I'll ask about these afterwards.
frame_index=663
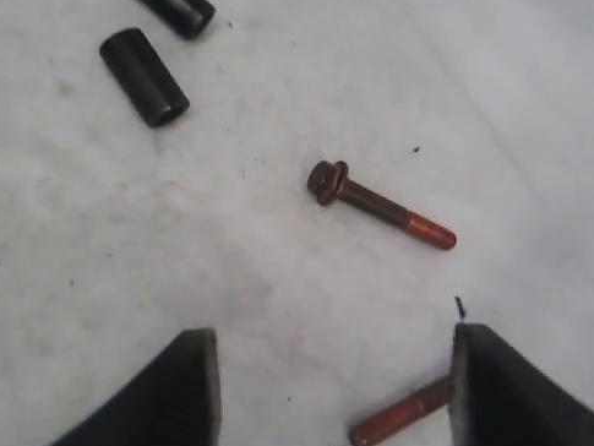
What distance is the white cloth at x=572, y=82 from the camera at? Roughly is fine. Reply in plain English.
Around 356 millimeters.
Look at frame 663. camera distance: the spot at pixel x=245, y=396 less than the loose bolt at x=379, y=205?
Yes.
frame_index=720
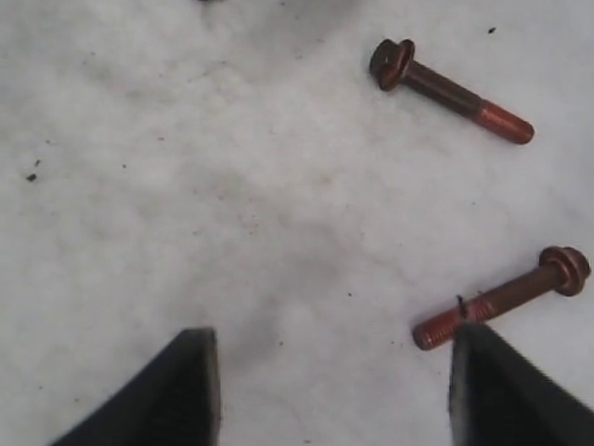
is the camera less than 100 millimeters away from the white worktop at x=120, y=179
No.
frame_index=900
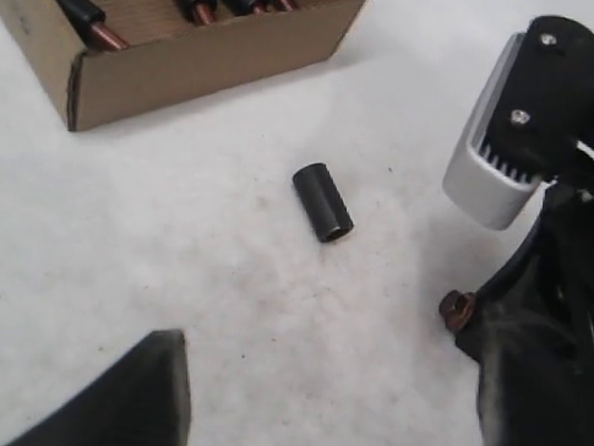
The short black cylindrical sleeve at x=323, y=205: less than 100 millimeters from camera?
No.
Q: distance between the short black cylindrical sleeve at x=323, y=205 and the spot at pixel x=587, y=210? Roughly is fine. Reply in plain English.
Close to 114 millimeters.
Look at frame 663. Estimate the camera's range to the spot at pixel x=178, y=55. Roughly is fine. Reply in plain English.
Close to 249 millimeters.
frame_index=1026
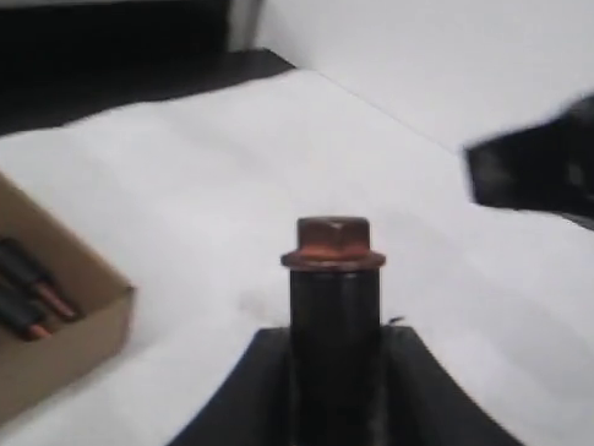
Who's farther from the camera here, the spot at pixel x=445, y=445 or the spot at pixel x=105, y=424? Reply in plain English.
Looks like the spot at pixel x=105, y=424.
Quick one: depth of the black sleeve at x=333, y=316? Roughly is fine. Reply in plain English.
It's 106 millimeters away.
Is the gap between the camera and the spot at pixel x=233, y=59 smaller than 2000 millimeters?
Yes.
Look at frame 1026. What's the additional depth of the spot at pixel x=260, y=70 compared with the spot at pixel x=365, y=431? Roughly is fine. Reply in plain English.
The spot at pixel x=260, y=70 is farther by 636 millimeters.
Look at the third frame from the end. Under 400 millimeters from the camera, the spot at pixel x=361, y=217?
Yes.
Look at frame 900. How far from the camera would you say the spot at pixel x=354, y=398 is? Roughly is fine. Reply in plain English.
Roughly 252 millimeters.
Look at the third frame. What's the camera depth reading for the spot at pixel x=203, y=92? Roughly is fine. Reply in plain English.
The spot at pixel x=203, y=92 sits about 295 millimeters away.
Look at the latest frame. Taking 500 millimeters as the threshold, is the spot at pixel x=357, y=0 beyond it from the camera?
Yes.
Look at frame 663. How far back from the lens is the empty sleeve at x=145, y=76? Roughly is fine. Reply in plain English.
Close to 223 millimeters.
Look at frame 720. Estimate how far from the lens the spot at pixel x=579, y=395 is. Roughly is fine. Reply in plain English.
It's about 232 millimeters away.
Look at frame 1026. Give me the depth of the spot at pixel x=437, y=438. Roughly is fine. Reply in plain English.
That's 77 millimeters.
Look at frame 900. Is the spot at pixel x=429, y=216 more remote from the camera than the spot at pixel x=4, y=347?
Yes.
